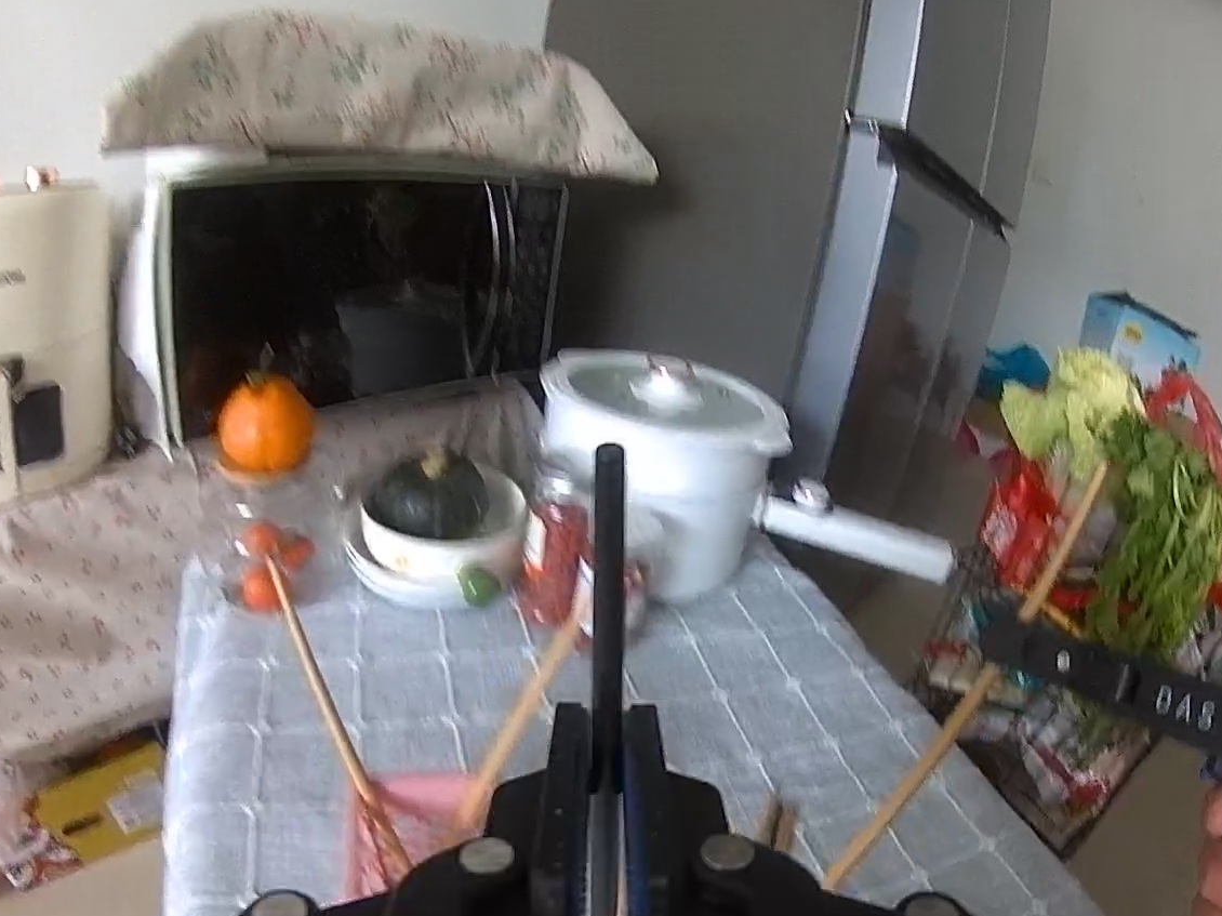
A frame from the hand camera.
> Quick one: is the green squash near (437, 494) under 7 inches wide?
Yes
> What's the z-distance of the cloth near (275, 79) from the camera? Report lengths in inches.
~15.0 inches
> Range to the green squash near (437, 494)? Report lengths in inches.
~21.6 inches
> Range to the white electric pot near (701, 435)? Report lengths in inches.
~20.9 inches
